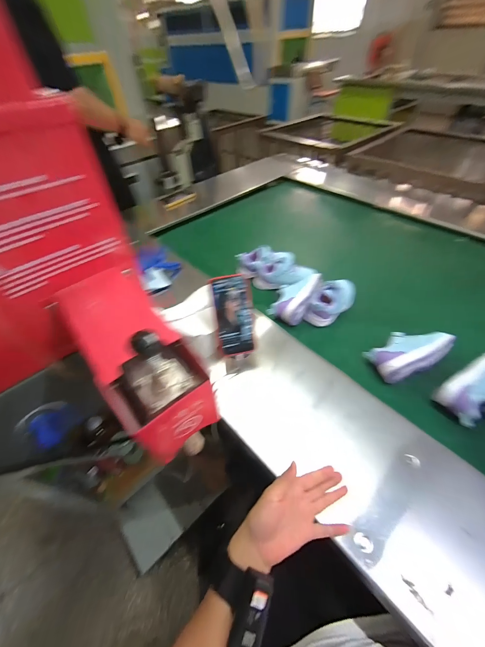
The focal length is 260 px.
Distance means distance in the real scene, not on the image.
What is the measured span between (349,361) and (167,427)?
542mm

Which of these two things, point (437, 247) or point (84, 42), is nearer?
point (437, 247)

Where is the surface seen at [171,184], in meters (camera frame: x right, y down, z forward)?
(-0.380, -0.746, 1.375)

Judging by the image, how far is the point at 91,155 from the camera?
24.3cm

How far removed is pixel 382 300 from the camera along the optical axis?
117.1 centimetres

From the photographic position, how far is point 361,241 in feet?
3.713

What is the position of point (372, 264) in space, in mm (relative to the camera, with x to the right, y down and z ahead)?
(583, -267, 1152)

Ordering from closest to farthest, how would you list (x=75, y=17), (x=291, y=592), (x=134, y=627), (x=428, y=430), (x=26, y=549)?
(x=291, y=592) → (x=428, y=430) → (x=134, y=627) → (x=26, y=549) → (x=75, y=17)

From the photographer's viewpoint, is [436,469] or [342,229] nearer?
[436,469]

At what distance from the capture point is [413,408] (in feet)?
1.730

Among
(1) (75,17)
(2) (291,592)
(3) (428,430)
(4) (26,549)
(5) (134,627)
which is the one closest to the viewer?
(2) (291,592)

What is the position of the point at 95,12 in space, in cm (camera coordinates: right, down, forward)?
(-78.8, -166.2, 136.8)

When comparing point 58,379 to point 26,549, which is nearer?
point 58,379

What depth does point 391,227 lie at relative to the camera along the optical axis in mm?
1049

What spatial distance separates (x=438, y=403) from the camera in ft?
1.629

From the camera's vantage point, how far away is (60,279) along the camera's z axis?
28.4cm

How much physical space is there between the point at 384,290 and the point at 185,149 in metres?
1.208

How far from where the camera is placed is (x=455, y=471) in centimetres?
40.9

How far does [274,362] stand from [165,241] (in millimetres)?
651

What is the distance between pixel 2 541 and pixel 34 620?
27.4 cm

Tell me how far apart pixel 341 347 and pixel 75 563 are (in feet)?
3.727

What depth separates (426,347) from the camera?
51.8 cm

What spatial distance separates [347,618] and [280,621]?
0.101 metres
